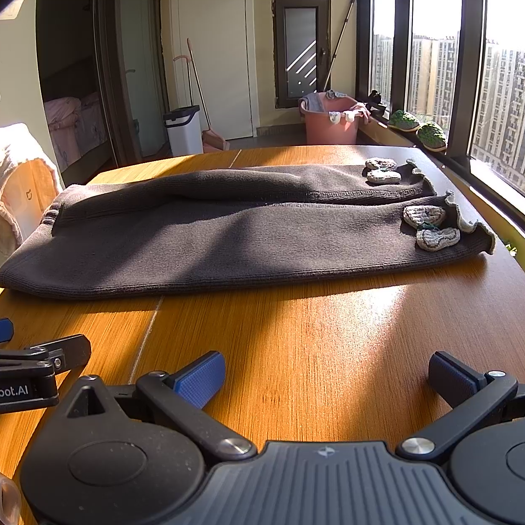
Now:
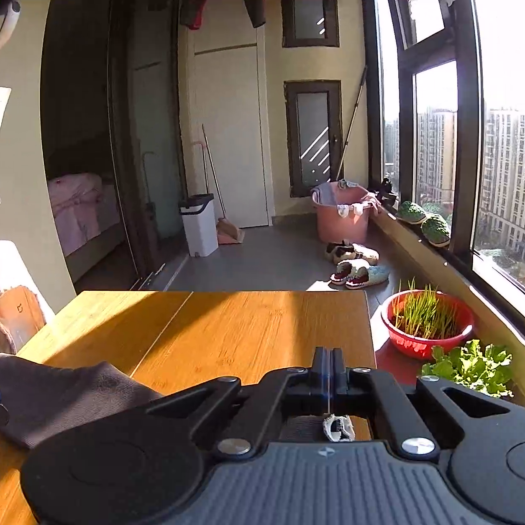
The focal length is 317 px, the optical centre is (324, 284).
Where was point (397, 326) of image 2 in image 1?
hidden
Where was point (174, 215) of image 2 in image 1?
[156, 131]
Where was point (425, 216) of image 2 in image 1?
[419, 124]
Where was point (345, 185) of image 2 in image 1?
[333, 95]
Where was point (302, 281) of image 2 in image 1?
hidden
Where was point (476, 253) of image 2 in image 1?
[473, 158]
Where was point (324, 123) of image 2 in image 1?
[312, 36]
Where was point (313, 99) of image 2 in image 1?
[302, 13]
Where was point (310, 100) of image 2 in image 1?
[298, 14]
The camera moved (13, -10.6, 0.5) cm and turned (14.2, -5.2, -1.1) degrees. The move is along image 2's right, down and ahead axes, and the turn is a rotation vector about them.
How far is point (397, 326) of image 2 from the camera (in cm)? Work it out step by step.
In image 1: hidden, so can't triangulate
Depth by eye ≈ 114.6 cm
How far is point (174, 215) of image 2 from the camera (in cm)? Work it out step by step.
In image 1: (156, 131)
Lens distortion: too large to triangulate
Depth by eye ≈ 229.0 cm
